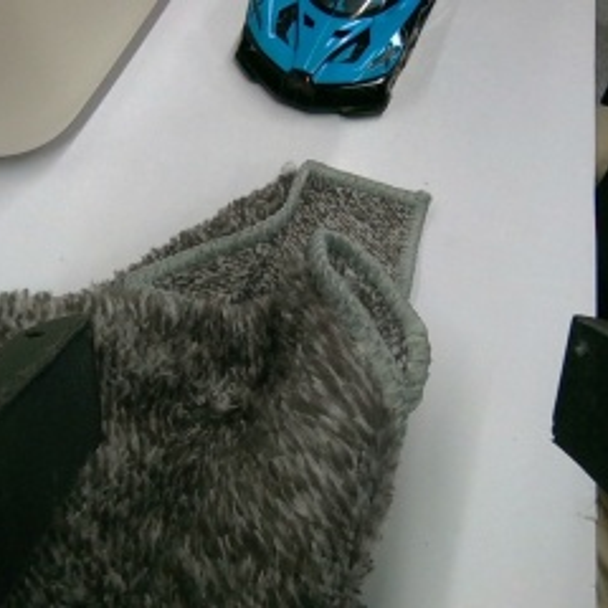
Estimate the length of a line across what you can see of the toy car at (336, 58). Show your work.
True size ~ 6.7 cm
Endpoints: (239, 58), (406, 58)
Size in the image = 406 - 239 = 167 px
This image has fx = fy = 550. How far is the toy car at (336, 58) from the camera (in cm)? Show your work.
Distance = focal length * true size / size in the image = 550 * 6.7 / 167 = 22.1 cm
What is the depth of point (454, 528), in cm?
15.8
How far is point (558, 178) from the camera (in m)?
0.218
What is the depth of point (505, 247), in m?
0.201
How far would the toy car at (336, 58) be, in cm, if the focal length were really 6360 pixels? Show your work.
Distance = focal length * true size / size in the image = 6360 * 6.7 / 167 = 255.2 cm
